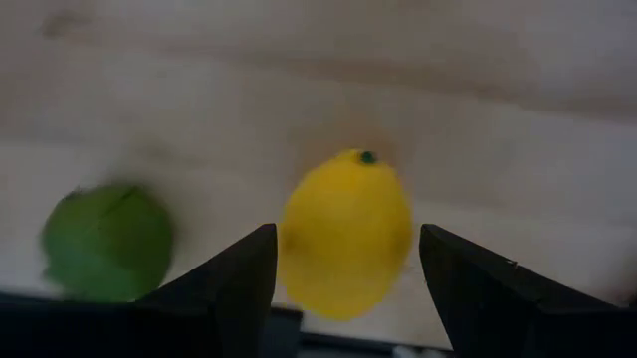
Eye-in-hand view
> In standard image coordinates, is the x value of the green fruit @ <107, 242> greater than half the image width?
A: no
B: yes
A
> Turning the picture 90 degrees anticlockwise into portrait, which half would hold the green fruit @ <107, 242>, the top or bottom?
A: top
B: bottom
B
